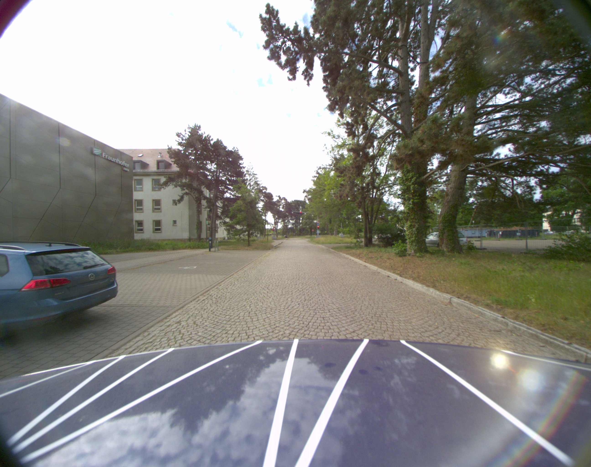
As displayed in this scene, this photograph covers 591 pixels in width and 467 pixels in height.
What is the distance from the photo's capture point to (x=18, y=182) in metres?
13.2

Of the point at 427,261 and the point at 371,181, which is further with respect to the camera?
the point at 371,181

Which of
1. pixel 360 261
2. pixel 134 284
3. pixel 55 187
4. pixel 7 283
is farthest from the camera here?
pixel 55 187

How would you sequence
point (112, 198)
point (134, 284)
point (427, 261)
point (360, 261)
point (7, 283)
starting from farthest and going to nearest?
1. point (112, 198)
2. point (360, 261)
3. point (427, 261)
4. point (134, 284)
5. point (7, 283)

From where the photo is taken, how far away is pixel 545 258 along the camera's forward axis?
9514 mm

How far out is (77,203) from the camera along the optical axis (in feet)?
55.0

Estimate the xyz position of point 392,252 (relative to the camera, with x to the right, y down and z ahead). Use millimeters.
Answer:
(5404, 950, 11692)

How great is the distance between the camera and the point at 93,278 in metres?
3.86

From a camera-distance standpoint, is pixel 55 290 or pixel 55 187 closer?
pixel 55 290

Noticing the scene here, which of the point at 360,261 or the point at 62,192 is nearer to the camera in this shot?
the point at 360,261

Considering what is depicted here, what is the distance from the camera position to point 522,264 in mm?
7241

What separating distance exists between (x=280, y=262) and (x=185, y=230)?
28.3 metres

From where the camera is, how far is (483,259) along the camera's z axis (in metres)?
9.56

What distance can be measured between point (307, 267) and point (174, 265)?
7.14 metres

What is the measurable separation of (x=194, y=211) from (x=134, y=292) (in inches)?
1303

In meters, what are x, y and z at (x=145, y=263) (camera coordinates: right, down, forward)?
(-8.86, 1.60, 12.16)

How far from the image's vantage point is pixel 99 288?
13.1 feet

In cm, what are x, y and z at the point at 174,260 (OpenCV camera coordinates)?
(-807, 161, 1371)

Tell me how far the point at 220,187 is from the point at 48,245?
17853 millimetres

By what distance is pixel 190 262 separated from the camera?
1316 centimetres

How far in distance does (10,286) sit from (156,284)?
15.1 feet

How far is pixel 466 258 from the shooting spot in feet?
31.3

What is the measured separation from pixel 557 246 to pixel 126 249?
90.4ft
